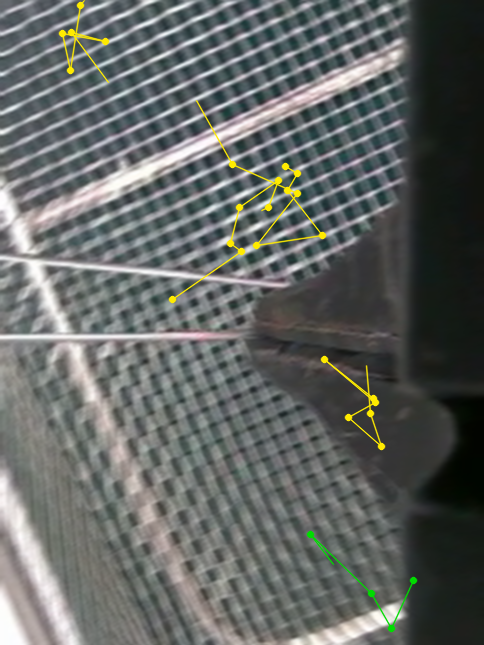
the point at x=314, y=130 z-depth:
234 mm
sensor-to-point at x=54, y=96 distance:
229 mm
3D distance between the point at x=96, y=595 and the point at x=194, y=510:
40 mm
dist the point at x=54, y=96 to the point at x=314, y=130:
75 mm
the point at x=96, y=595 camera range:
246 mm
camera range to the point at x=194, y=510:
246 mm
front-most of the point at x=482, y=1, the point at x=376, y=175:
The point at x=482, y=1
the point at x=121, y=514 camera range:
246 mm
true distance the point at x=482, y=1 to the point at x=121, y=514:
229 mm
